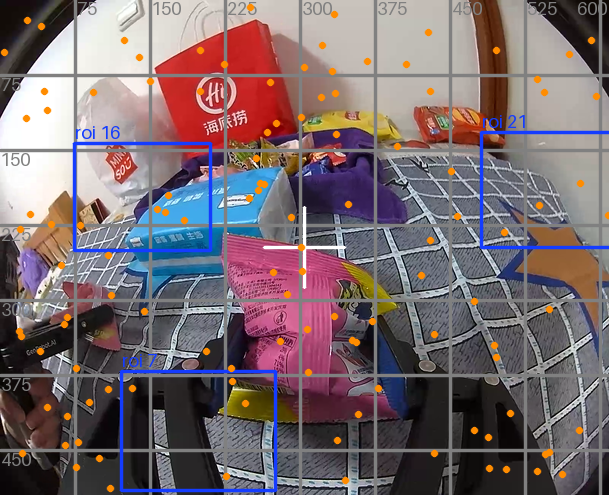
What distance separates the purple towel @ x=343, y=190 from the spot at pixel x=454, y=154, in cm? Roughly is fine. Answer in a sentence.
The direct distance between the purple towel @ x=343, y=190 and the spot at pixel x=454, y=154 works out to 26 cm.

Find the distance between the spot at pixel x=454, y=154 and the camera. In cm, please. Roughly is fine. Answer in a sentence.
The spot at pixel x=454, y=154 is at a depth of 31 cm.

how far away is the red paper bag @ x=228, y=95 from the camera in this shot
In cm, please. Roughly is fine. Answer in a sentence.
From the lens, the red paper bag @ x=228, y=95 is about 33 cm away.

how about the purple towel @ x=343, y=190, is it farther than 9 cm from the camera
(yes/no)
yes

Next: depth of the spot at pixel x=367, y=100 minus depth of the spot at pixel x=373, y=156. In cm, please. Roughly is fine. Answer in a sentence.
The depth of the spot at pixel x=367, y=100 exceeds that of the spot at pixel x=373, y=156 by 18 cm.

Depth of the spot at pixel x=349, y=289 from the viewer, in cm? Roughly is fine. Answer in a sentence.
Relative to the camera, the spot at pixel x=349, y=289 sits at a depth of 10 cm.

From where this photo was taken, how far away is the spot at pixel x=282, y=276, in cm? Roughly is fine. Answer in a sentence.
Seen from the camera, the spot at pixel x=282, y=276 lies at a depth of 10 cm.

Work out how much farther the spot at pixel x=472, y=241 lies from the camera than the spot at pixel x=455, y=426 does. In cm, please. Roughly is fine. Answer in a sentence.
Taking the spot at pixel x=455, y=426 as the reference, the spot at pixel x=472, y=241 is farther away by 9 cm.

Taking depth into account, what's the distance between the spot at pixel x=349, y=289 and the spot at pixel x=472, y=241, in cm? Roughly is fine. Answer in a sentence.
The Euclidean distance from the spot at pixel x=349, y=289 to the spot at pixel x=472, y=241 measures 14 cm.

